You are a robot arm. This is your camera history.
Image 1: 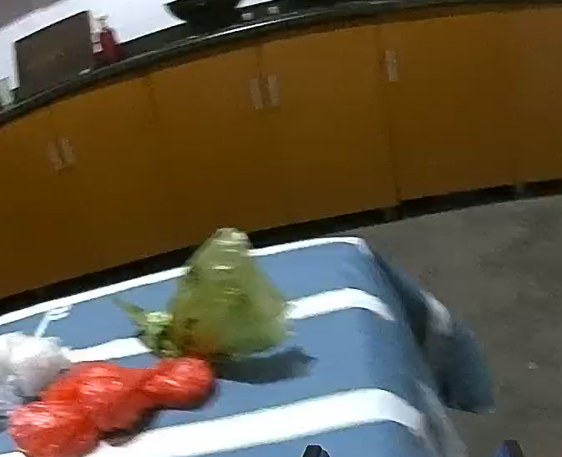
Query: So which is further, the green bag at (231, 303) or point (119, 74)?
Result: point (119, 74)
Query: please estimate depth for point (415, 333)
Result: roughly 0.6 meters
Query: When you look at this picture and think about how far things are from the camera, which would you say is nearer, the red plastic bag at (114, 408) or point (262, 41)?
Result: the red plastic bag at (114, 408)
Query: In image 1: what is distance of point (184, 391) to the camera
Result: roughly 0.3 meters
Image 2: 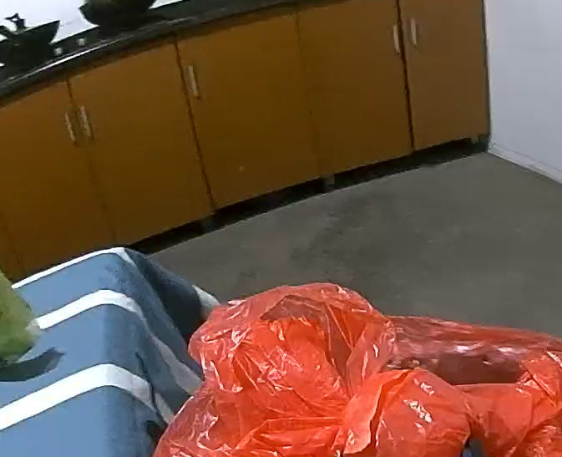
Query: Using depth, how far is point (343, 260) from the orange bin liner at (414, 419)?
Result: roughly 1.4 meters
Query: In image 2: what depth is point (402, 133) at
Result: roughly 1.9 meters
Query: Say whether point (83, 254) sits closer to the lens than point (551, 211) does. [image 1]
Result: no
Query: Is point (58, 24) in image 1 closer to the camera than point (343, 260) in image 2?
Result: no
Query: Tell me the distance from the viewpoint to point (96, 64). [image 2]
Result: roughly 1.6 meters
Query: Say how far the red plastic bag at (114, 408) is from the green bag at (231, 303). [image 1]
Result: roughly 0.1 meters
